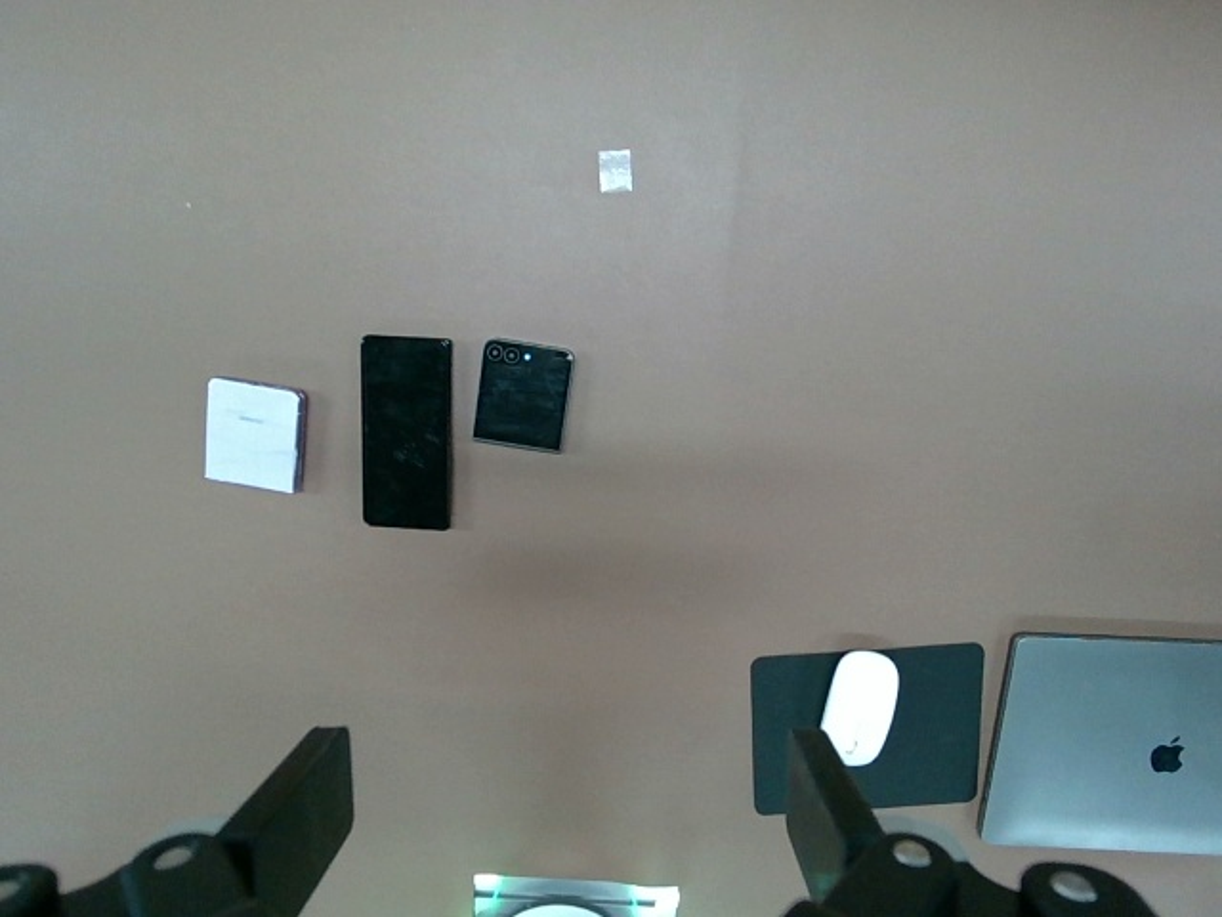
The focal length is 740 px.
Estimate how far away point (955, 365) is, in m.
0.591
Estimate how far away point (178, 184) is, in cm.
56.0
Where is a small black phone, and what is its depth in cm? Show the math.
Location: (524, 377)
Opposite edges: (515, 446), (530, 344)
Span in the image = √((530 - 515)² + (446 - 344)²) = 103 px
True span ≈ 8.4 cm
Depth = focal length × true span / span in the image = 740 × 8.4 / 103 = 60.3 cm
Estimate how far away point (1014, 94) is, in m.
0.543
